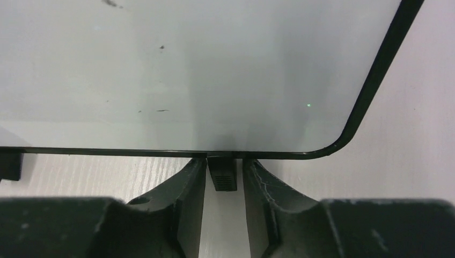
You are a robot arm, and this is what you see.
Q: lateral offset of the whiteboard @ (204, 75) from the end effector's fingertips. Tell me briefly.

My estimate is 7 mm left.

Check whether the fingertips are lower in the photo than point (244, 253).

No.

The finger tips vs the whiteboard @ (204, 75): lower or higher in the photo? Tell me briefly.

In the photo, the finger tips appear lower than the whiteboard @ (204, 75).

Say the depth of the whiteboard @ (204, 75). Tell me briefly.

Close to 90 mm.

